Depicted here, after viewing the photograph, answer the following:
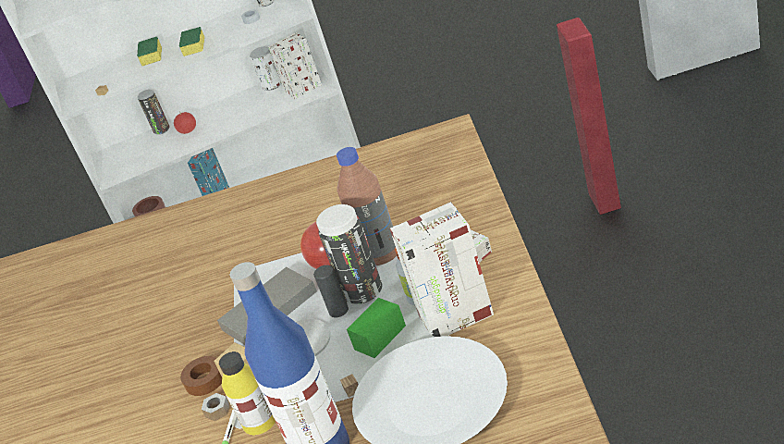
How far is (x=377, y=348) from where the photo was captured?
59.18 inches

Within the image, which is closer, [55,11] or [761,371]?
[761,371]

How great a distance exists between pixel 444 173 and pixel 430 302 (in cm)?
40.4

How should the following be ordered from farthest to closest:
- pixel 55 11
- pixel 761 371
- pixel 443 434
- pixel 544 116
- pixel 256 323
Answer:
pixel 544 116 → pixel 55 11 → pixel 761 371 → pixel 443 434 → pixel 256 323

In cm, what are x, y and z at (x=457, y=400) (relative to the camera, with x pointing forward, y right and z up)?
(139.6, 8.3, -22.8)

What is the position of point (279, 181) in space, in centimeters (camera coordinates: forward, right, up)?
(192.9, -19.9, 7.1)

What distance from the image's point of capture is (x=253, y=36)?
308.5 centimetres

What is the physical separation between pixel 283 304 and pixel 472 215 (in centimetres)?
32.8

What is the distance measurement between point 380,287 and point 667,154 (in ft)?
5.40

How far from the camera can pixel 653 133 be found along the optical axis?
3.12 meters

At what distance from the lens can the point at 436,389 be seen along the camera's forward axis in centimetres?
141.9

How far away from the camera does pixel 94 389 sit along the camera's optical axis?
5.273 feet

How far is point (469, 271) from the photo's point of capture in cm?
145.6

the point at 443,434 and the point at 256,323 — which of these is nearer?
the point at 256,323

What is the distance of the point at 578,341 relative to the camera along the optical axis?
254.8 cm

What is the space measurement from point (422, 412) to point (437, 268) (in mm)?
187

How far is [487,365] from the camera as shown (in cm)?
141.4
